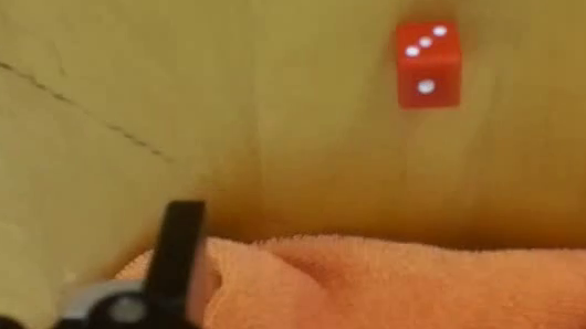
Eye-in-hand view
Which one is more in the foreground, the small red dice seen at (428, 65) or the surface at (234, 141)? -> The closer one is the small red dice seen at (428, 65).
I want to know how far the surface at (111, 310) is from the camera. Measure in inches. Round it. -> About 4 in from the camera.
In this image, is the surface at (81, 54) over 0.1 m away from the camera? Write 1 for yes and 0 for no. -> 1
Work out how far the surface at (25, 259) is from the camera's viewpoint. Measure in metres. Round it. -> The camera is 0.28 m from the surface at (25, 259).
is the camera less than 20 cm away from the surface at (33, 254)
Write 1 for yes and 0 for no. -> 0
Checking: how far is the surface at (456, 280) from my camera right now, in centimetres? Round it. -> Its depth is about 24 cm.
